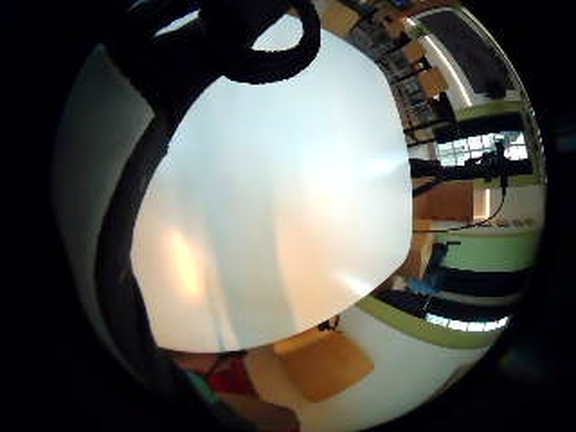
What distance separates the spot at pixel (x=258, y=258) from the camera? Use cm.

In camera coordinates, the spot at pixel (x=258, y=258) has a depth of 15.1 cm.

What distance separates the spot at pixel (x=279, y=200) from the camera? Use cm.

In camera coordinates, the spot at pixel (x=279, y=200) has a depth of 15.9 cm.

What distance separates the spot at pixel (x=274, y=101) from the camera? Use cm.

In camera coordinates, the spot at pixel (x=274, y=101) has a depth of 14.6 cm.

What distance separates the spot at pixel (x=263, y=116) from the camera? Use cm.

In camera coordinates, the spot at pixel (x=263, y=116) has a depth of 14.2 cm.

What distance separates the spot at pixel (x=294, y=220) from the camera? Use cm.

In camera coordinates, the spot at pixel (x=294, y=220) has a depth of 16.9 cm.

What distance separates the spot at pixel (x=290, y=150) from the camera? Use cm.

In camera coordinates, the spot at pixel (x=290, y=150) has a depth of 16.0 cm.

